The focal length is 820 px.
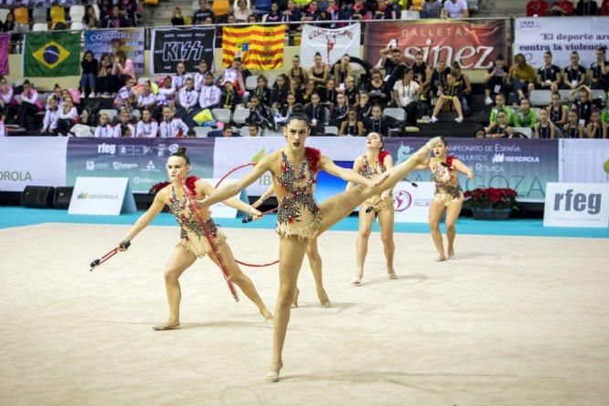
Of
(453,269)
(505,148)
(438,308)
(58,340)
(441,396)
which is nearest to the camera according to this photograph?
(441,396)

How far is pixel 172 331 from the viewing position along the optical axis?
8168 millimetres

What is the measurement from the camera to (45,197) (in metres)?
22.3

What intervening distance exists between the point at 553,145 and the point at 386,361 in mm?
13313

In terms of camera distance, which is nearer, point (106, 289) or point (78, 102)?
point (106, 289)

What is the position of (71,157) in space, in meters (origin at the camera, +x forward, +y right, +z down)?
(22.23, -6.35, -1.23)

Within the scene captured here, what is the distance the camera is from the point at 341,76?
2274 cm

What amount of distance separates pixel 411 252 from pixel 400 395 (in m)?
8.11

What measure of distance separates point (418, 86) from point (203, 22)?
7.90m

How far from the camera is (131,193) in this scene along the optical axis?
21355 mm

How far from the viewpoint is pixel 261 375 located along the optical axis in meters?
6.52

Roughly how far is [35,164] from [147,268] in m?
11.6

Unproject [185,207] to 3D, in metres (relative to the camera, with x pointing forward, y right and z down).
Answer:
(8.38, -1.22, 0.04)

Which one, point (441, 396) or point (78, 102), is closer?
point (441, 396)

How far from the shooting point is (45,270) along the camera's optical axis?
12111mm

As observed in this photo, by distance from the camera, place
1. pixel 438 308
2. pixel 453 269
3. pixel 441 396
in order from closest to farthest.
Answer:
pixel 441 396 → pixel 438 308 → pixel 453 269

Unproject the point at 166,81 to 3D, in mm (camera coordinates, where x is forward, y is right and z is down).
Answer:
(24057, -4079, -3583)

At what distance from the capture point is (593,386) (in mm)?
6142

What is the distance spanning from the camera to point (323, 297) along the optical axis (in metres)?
9.30

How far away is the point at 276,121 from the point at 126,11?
8610mm

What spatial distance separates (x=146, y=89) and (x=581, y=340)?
1857cm

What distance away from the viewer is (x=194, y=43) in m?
24.9

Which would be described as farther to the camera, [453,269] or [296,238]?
[453,269]
